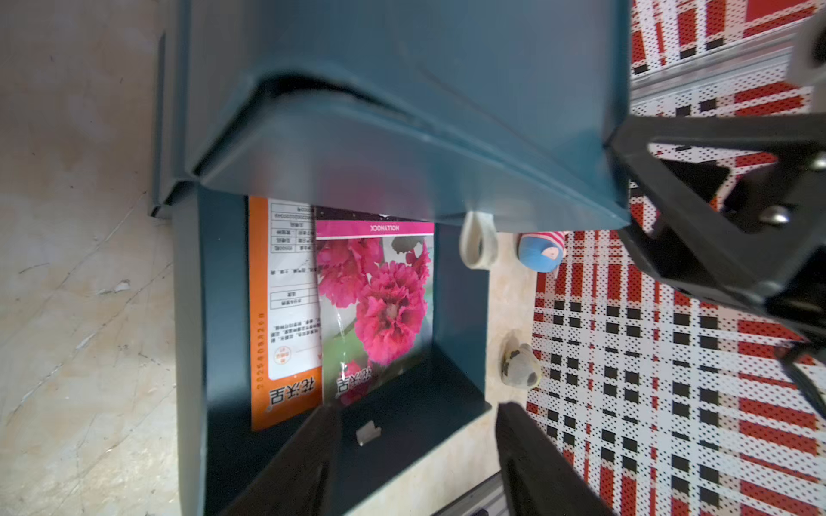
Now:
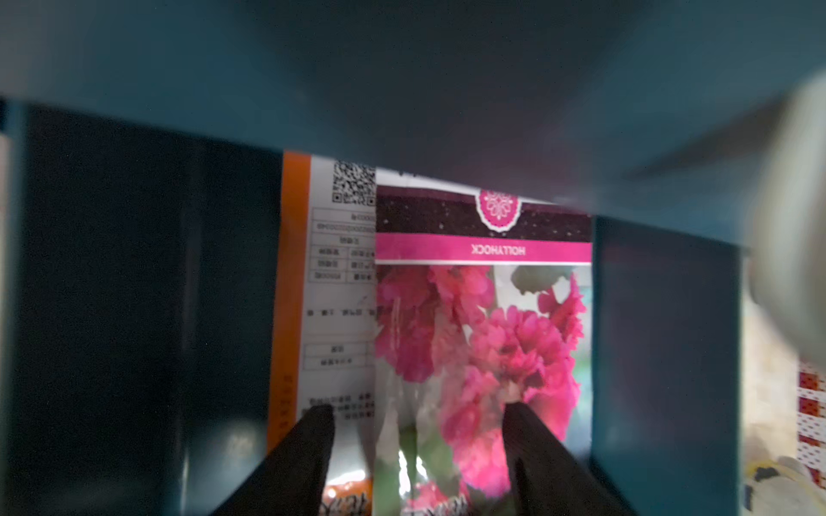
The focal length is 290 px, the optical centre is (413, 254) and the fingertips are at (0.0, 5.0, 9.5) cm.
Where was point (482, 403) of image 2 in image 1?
[377, 317]
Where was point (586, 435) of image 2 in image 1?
[430, 330]
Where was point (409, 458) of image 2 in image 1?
[339, 351]
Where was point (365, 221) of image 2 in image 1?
[306, 212]
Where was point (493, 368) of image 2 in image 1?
[383, 297]
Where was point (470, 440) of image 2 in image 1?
[372, 337]
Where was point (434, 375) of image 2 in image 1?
[352, 303]
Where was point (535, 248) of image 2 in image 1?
[404, 226]
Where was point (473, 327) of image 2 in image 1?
[372, 274]
